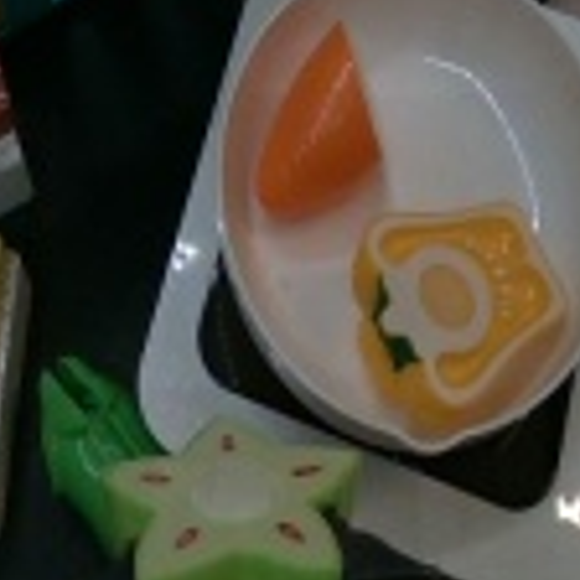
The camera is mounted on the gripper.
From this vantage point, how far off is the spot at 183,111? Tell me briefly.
32.1 centimetres.

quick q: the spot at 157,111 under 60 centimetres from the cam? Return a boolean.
True

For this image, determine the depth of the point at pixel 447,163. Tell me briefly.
Looks like 26.7 centimetres.

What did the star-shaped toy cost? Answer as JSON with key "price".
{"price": "can't tell from the photo"}

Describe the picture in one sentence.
A round white dish holding an orange cone-shaped toy piece and a yellow toy pepper slice sits on a white and black base, with a green star-shaped toy fruit slice and another green piece beside it on a dark surface.

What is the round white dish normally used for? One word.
Food

